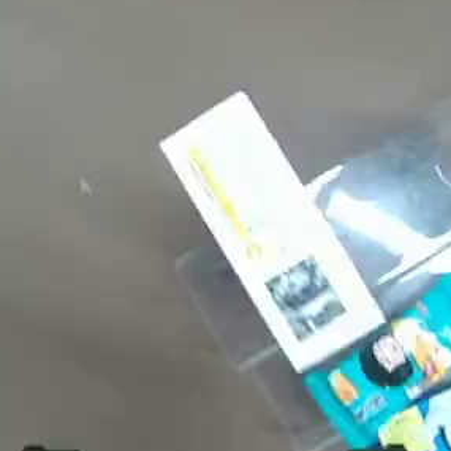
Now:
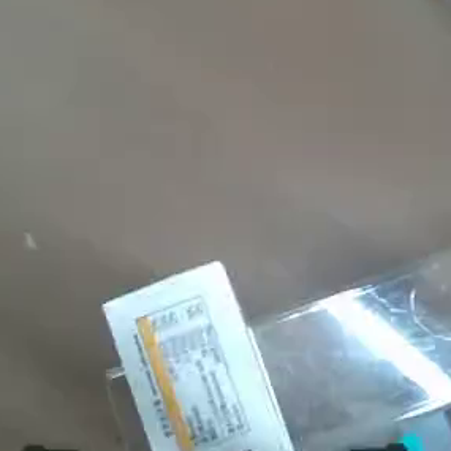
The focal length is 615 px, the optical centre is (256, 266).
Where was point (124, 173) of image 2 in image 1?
[153, 107]
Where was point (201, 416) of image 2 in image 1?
[254, 212]
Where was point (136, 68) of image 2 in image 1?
[144, 10]
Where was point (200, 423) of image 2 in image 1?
[253, 217]
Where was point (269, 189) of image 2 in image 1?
[286, 92]
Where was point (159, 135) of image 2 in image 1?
[176, 66]
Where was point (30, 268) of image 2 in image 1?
[90, 209]
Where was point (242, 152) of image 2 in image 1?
[255, 64]
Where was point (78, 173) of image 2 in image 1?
[113, 116]
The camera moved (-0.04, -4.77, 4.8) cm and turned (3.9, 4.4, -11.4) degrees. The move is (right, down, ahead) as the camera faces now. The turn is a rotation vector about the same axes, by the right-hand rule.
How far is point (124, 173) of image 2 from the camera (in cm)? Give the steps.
Match in image 1: (153, 107)
Lens distortion: small
With the camera's turn undone = (153, 107) rotated by (-3.9, -4.4, 11.4) degrees = (136, 127)
Shift in y = 127 − 173 = -46 px
Pixels from centre = 127 − 266 = -139 px
Depth = (focal length × move down − pixels from centre × move ahead) / shift = (615 × (-4.77) − (-139) × 4.8) / (-46) = (-2933.55 − (-667.2)) / (-46) = -2266.35 / (-46) = 49.3 cm
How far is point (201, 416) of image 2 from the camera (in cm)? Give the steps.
Match in image 1: (254, 212)
Lens distortion: small
With the camera's turn undone = (254, 212) rotated by (-3.9, -4.4, 11.4) degrees = (214, 250)
Shift in y = 250 − 416 = -166 px
Pixels from centre = 250 − 266 = -16 px
Depth = (focal length × move down − pixels from centre × move ahead) / shift = (615 × (-4.77) − (-16) × 4.8) / (-166) = (-2933.55 − (-76.8)) / (-166) = -2856.75 / (-166) = 17.2 cm
